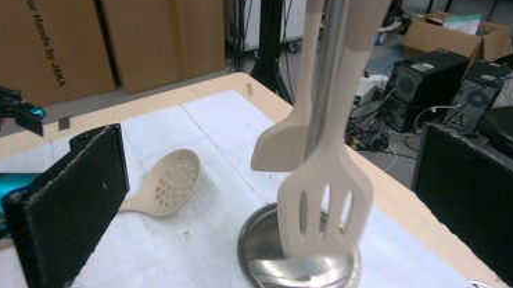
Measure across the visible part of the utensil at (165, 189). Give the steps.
Actual size: about 10.3 cm
Endpoints: (146, 213), (195, 154)
Apparent size = sqrt((195 - 146)^2 + (213 - 154)^2) = 77 px
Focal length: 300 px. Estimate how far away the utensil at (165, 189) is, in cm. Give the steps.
Distance = focal length * actual size / apparent size = 300 * 10.3 / 77 = 40.1 cm
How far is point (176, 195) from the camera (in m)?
0.412
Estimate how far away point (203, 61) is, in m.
2.120
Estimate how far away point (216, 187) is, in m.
0.457
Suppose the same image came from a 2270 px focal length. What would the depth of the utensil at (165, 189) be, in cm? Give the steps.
Distance = focal length * actual size / apparent size = 2270 * 10.3 / 77 = 303.6 cm
